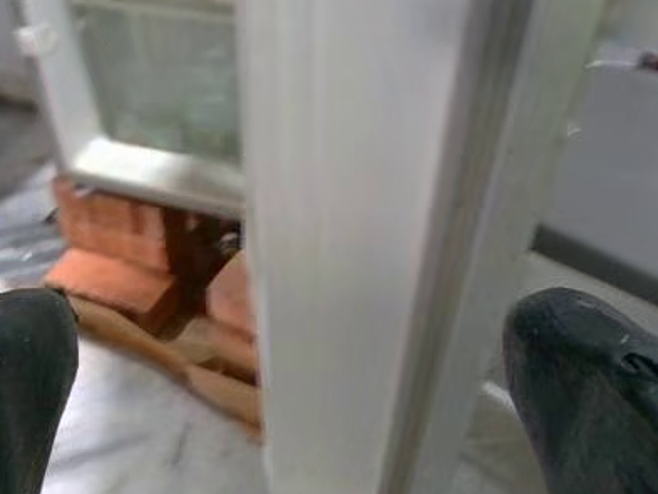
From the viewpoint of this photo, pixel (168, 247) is 1.008 m away.
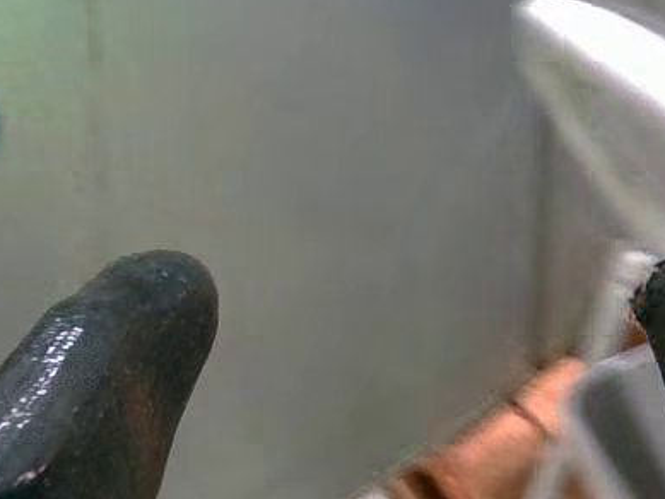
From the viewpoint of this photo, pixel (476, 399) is 0.803 m away.
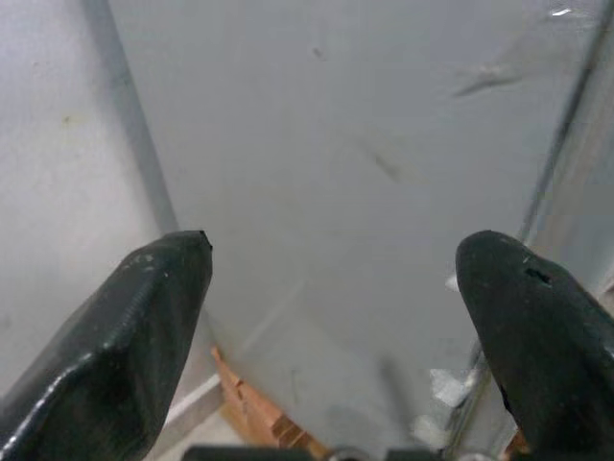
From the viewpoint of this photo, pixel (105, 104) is 0.484 m away.
